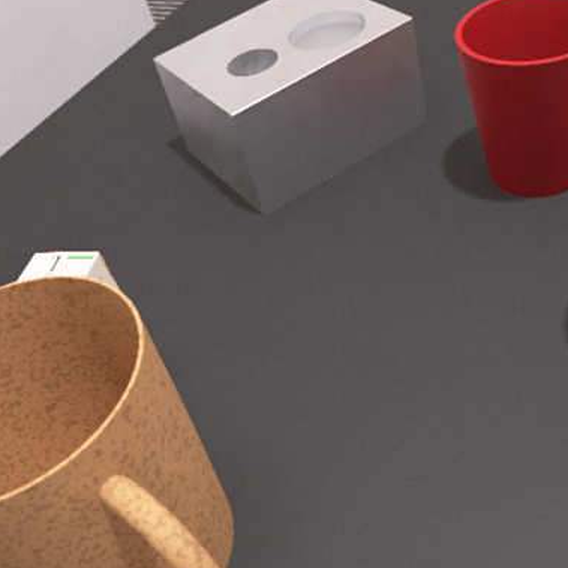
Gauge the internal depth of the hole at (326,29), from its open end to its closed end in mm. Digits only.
7
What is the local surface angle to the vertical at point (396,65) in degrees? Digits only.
0
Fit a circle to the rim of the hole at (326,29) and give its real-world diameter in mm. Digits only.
46
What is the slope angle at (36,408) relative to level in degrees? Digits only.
89
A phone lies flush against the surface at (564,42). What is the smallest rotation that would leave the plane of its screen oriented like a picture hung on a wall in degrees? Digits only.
8
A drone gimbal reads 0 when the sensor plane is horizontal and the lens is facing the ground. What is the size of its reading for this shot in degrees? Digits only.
49
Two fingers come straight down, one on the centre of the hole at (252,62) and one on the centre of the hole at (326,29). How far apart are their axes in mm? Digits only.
48
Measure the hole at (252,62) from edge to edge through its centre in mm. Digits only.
30
